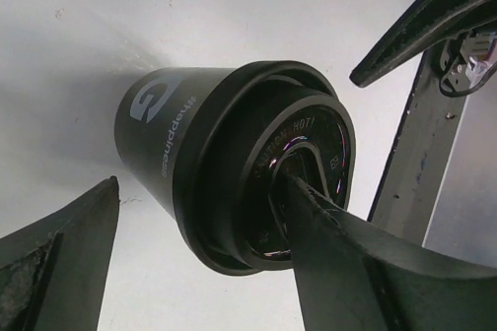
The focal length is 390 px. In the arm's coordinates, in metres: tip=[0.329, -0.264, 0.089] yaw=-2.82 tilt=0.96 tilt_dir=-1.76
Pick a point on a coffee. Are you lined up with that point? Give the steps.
Coffee: at (210, 148)
Spot straight below the gripper: (198, 186)
Offset right in the image ≈ -0.006 m (as if seen from straight overhead; perspective puts the point's pixel right of the landing spot)
Offset up in the image ≈ 0.017 m
Image right, in the arm's axes = (cos(yaw), sin(yaw)) = (cos(-2.82), sin(-2.82)) = (-0.949, -0.316)
Image up, in the arm's axes = (-sin(yaw), cos(yaw)) = (0.316, -0.949)
Move = offset right × image right + offset up × image up = -0.006 × (-0.949, -0.316) + 0.017 × (0.316, -0.949) = (0.011, -0.014) m
Target = tip + move = (0.329, -0.264) + (0.011, -0.014) = (0.340, -0.278) m
Distance to move = √(0.011² + (-0.014)²) = 0.018 m
Lined up (within 0.02 m)? 0.018 < 0.02, so yes
